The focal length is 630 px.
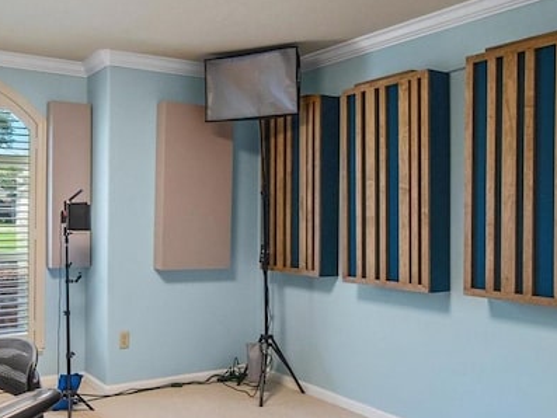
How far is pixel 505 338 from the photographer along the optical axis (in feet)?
10.6

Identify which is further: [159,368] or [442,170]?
[159,368]

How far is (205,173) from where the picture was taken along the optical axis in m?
4.57

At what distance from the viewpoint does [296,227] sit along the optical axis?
14.4 feet

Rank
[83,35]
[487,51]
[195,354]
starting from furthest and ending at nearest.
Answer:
[195,354] → [83,35] → [487,51]

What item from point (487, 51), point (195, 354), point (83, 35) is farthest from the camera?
point (195, 354)

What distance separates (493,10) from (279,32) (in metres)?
1.20

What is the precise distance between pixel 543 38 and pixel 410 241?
1.23 m

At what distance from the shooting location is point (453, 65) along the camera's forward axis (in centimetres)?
354

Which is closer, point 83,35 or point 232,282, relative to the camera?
point 83,35

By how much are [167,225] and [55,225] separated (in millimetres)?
806

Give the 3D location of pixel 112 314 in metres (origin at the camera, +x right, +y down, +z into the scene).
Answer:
(-1.15, 0.74, 4.26)

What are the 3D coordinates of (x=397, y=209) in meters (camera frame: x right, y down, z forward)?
(0.68, 0.01, 3.68)

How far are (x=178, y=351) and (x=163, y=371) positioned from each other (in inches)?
7.1

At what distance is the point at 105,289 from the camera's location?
14.0 ft

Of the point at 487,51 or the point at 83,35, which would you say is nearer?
the point at 487,51

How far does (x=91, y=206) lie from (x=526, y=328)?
2989 mm

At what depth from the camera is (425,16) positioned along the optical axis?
3.60 m

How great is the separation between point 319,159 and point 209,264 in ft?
3.74

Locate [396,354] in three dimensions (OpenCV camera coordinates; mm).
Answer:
(699, 869, 3797)

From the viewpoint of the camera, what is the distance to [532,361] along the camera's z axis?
10.2ft

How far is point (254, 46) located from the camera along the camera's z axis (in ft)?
13.6

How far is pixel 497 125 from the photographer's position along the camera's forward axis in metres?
3.14
